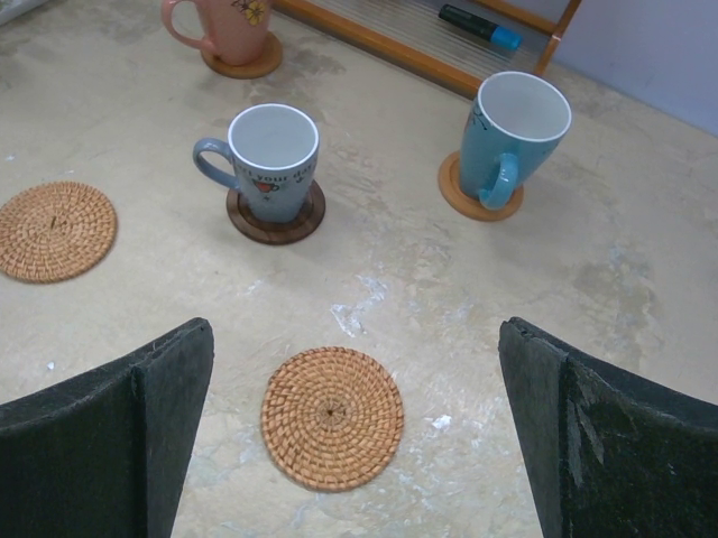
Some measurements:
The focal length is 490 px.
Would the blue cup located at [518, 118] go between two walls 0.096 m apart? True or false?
True.
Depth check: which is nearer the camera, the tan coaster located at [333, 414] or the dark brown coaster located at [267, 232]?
The tan coaster.
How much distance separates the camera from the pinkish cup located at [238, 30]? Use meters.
~0.480 m.
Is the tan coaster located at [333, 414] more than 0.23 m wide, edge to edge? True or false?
False.
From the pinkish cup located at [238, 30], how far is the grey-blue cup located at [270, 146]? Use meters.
~0.168 m.
